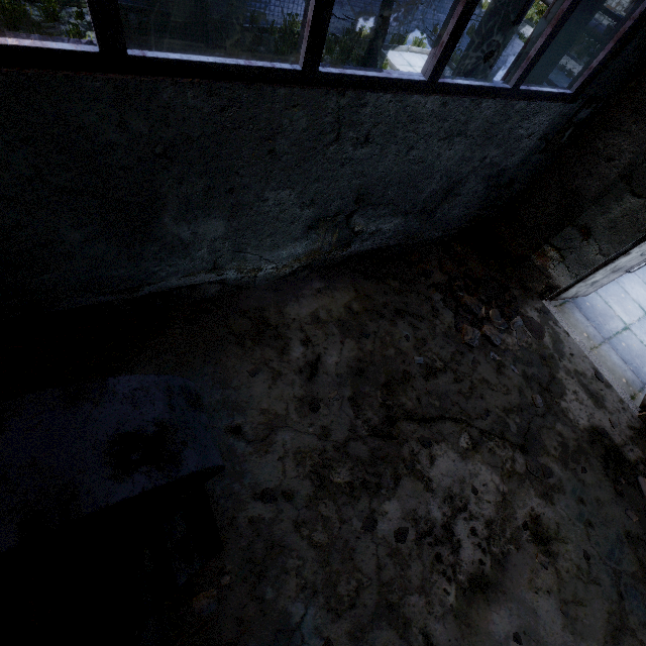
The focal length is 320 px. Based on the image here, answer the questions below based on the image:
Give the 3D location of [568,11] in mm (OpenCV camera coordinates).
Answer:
(2329, -2951, 3061)

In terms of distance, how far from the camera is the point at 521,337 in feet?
18.4

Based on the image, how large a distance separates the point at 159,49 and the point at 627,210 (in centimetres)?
630

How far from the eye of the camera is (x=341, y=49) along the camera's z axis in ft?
28.5

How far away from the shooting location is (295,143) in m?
2.89

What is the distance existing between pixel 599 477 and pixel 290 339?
4.85 metres

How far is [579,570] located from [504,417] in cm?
187

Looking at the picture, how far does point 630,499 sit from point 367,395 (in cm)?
412

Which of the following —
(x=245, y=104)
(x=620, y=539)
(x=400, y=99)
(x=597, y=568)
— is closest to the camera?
(x=245, y=104)

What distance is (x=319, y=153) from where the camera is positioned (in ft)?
10.2

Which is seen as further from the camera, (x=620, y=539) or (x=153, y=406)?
(x=620, y=539)

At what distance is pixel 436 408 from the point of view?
14.6 feet

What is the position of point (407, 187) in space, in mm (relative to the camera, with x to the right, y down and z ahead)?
(1102, -1775, 4223)

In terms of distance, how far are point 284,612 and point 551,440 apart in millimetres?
4210

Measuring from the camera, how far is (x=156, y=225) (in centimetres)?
297

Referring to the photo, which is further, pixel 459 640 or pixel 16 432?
pixel 459 640

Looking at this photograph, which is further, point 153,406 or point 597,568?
point 597,568

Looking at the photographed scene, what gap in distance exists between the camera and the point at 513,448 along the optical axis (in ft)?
14.7

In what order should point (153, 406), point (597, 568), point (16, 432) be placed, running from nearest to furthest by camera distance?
point (16, 432)
point (153, 406)
point (597, 568)

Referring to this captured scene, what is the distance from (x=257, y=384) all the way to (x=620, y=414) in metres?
5.97

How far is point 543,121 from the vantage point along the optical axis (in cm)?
435

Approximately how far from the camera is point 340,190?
12.1ft

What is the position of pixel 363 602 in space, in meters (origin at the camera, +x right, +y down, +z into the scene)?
(0.40, 2.73, 3.16)
